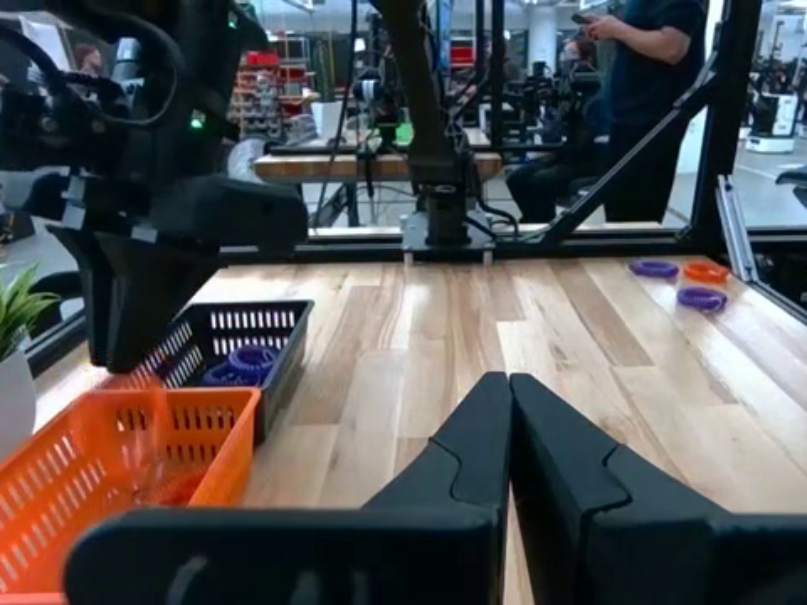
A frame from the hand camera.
Question: What's the sideways correction so the jaws line up with the black basket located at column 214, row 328? Report lengths in cm.
Answer: 23.8 left

Question: How far away from the viewer does the black basket sit? Report lengths in cm. Leave out the unit.
Answer: 48.7

